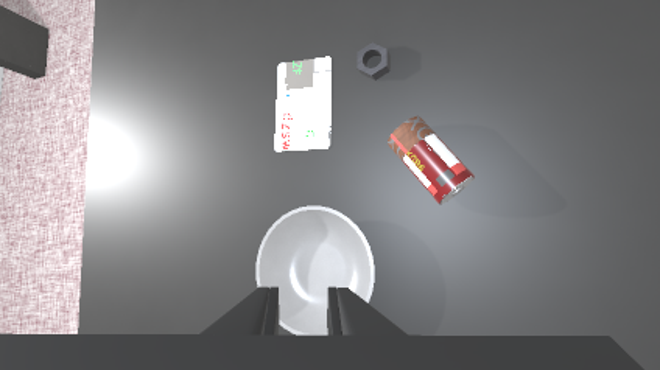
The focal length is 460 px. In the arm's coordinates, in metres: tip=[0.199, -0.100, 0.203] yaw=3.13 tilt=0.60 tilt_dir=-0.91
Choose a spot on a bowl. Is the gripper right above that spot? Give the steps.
Bowl: at (313, 265)
Where the gripper would land if it went straight down: (431, 271)
Error right in the image ≈ -0.094 m
Error up in the image ≈ 0.003 m
Image right, in the arm's axes = (cos(yaw), sin(yaw)) = (cos(3.13), sin(3.13)) = (-1.000, 0.012)
Image up, in the arm's axes = (-sin(yaw), cos(yaw)) = (-0.012, -1.000)
Move = error right · image right + error up · image up = -0.094 · (-1.000, 0.012) + 0.003 · (-0.012, -1.000) = (0.094, -0.004) m
New position = tip + move = (0.199, -0.100) + (0.094, -0.004) = (0.293, -0.104) m
Length of the move = √(0.094² + (-0.004)²) = 0.094 m
Lined up (within 0.02 m)? 0.094 ≥ 0.02, so no
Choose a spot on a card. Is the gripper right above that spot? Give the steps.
Card: at (304, 104)
Where the gripper would land if it went straight down: (431, 271)
Error right in the image ≈ -0.105 m
Error up in the image ≈ 0.143 m
Image right, in the arm's axes = (cos(yaw), sin(yaw)) = (cos(3.13), sin(3.13)) = (-1.000, 0.012)
Image up, in the arm's axes = (-sin(yaw), cos(yaw)) = (-0.012, -1.000)
Move = error right · image right + error up · image up = -0.105 · (-1.000, 0.012) + 0.143 · (-0.012, -1.000) = (0.103, -0.144) m
New position = tip + move = (0.199, -0.100) + (0.103, -0.144) = (0.302, -0.244) m
Length of the move = √(0.103² + (-0.144)²) = 0.177 m
Lined up (within 0.02 m)? 0.177 ≥ 0.02, so no
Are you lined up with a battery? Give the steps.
Battery: at (430, 159)
Where the gripper would land if it went straight down: (431, 271)
Error right in the image ≈ 0.008 m
Error up in the image ≈ 0.079 m
Image right, in the arm's axes = (cos(yaw), sin(yaw)) = (cos(3.13), sin(3.13)) = (-1.000, 0.012)
Image up, in the arm's axes = (-sin(yaw), cos(yaw)) = (-0.012, -1.000)
Move = error right · image right + error up · image up = 0.008 · (-1.000, 0.012) + 0.079 · (-0.012, -1.000) = (-0.009, -0.079) m
New position = tip + move = (0.199, -0.100) + (-0.009, -0.079) = (0.190, -0.179) m
Length of the move = √((-0.009)² + (-0.079)²) = 0.080 m
Lined up (within 0.02 m)? 0.080 ≥ 0.02, so no
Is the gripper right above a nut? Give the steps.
Nut: at (380, 67)
Where the gripper would land if it went straight down: (431, 271)
Error right in the image ≈ -0.030 m
Error up in the image ≈ 0.164 m
Image right, in the arm's axes = (cos(yaw), sin(yaw)) = (cos(3.13), sin(3.13)) = (-1.000, 0.012)
Image up, in the arm's axes = (-sin(yaw), cos(yaw)) = (-0.012, -1.000)
Move = error right · image right + error up · image up = -0.030 · (-1.000, 0.012) + 0.164 · (-0.012, -1.000) = (0.028, -0.164) m
New position = tip + move = (0.199, -0.100) + (0.028, -0.164) = (0.227, -0.264) m
Length of the move = √(0.028² + (-0.164)²) = 0.166 m
Lined up (within 0.02 m)? 0.166 ≥ 0.02, so no
